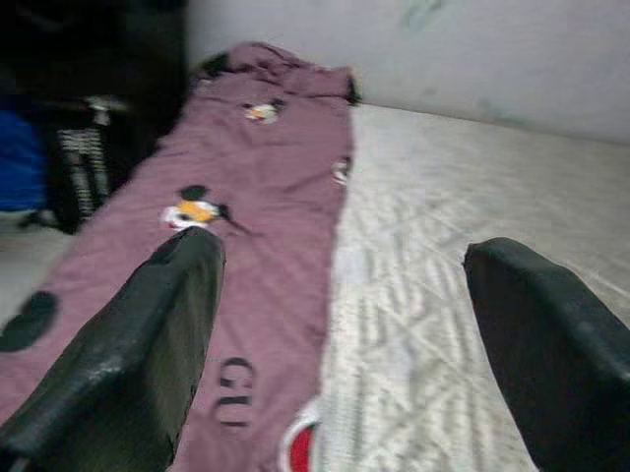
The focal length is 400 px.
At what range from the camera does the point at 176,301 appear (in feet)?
0.222

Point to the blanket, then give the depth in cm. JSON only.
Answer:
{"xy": [265, 198], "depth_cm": 75.0}

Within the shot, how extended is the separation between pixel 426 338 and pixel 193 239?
544 mm

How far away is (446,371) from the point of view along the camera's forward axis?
0.537 m

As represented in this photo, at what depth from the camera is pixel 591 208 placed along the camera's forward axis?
3.102ft

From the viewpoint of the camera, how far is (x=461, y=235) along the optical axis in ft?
2.597

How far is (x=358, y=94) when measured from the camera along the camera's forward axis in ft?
4.206

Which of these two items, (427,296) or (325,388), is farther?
(427,296)

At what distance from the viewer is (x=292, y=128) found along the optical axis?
100.8cm

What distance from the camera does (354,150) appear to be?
1027mm

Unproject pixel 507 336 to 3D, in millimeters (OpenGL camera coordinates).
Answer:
(40, -22, -83)

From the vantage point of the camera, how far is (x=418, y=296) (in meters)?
0.642

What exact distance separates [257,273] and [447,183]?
22.17 inches

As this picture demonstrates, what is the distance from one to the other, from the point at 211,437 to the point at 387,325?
0.308m

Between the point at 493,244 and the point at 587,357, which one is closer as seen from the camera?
the point at 587,357

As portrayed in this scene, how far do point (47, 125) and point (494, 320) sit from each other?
1283 mm

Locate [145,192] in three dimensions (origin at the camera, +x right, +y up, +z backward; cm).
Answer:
(-32.2, 7.6, -75.6)

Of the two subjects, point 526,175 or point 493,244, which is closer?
point 493,244
